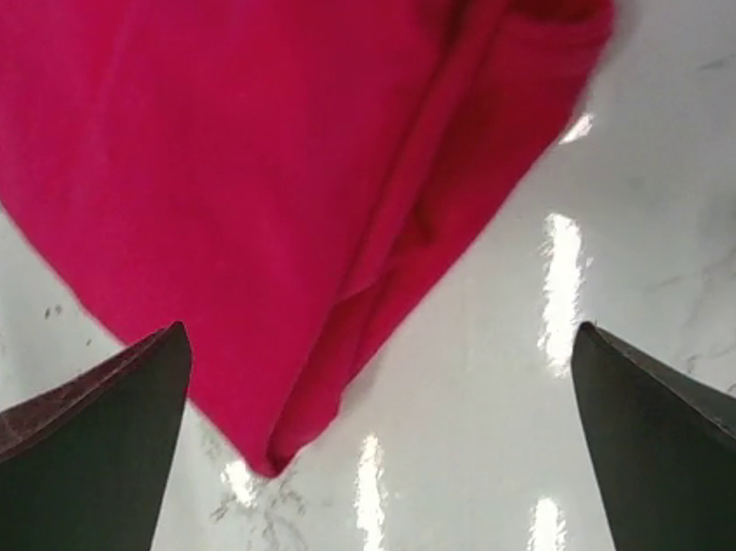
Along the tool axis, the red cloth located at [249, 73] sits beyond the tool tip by 0.091 m.
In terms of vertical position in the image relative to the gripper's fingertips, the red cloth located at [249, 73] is further up.
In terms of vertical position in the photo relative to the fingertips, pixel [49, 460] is further down.
